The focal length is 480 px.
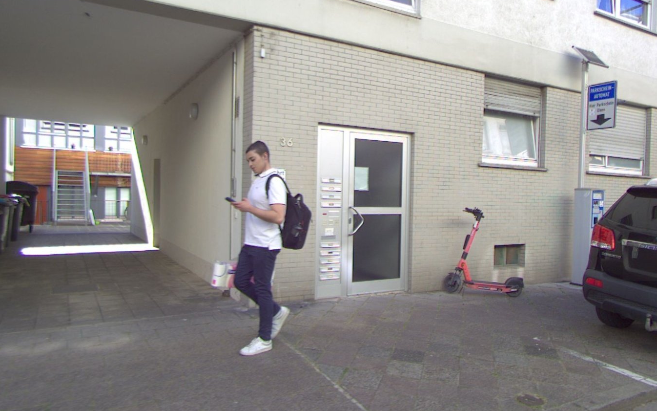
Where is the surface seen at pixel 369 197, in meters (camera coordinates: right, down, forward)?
(0.67, -0.12, 7.85)

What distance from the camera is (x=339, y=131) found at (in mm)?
6286

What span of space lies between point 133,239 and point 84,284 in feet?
18.7

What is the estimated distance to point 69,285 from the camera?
6618mm

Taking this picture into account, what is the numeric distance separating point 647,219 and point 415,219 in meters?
2.90

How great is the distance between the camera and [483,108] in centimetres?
800

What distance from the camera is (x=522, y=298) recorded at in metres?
6.58

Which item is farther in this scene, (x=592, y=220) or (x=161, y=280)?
(x=161, y=280)

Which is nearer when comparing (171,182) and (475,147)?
(475,147)

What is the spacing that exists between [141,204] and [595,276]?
10.8 metres

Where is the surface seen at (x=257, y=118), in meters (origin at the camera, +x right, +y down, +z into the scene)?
(-0.82, -0.97, 5.61)

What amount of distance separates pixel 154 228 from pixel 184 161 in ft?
12.7

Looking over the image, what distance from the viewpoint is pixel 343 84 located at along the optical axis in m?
6.17

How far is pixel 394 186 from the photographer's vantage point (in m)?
7.25

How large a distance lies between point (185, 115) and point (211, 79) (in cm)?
157

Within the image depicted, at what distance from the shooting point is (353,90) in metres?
6.26

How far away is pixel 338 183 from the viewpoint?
623 cm

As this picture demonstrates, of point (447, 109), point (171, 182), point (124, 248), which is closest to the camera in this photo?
point (447, 109)

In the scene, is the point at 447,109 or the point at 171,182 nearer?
the point at 447,109

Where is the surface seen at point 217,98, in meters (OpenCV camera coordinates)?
(-1.53, -1.41, 6.66)

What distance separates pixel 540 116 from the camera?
818 cm

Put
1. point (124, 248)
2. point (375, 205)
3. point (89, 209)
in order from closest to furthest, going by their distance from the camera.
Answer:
1. point (375, 205)
2. point (124, 248)
3. point (89, 209)

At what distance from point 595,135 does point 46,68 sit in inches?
384
